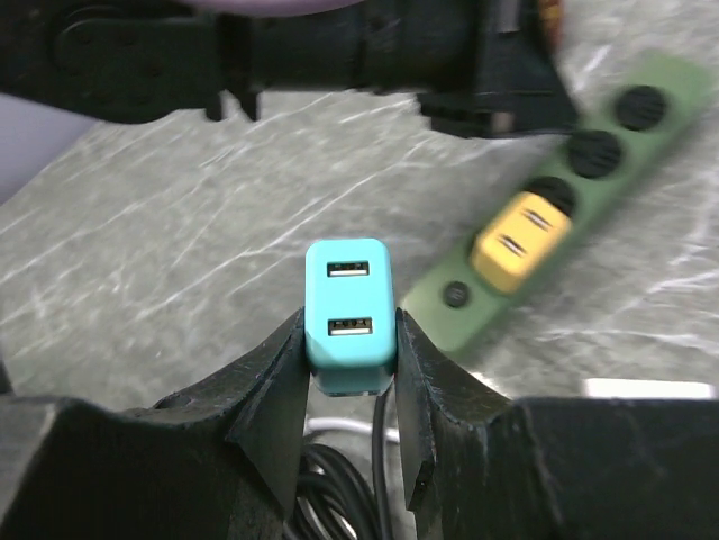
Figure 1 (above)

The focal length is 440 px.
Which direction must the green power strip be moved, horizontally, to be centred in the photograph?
left
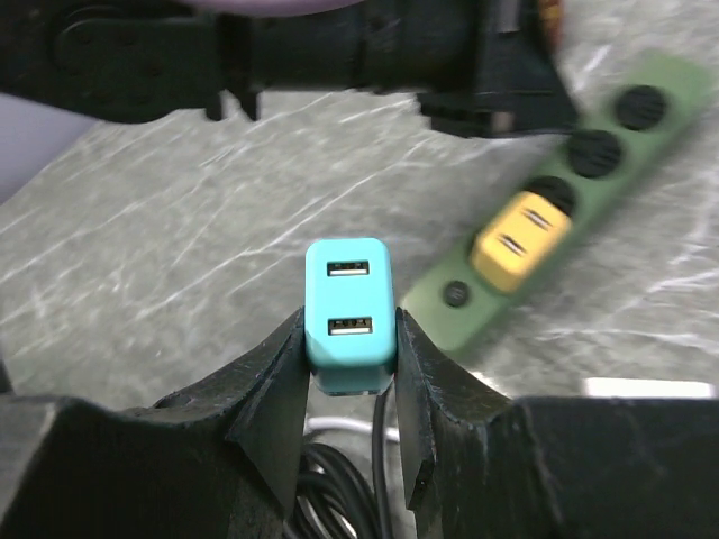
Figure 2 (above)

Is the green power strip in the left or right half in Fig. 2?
right
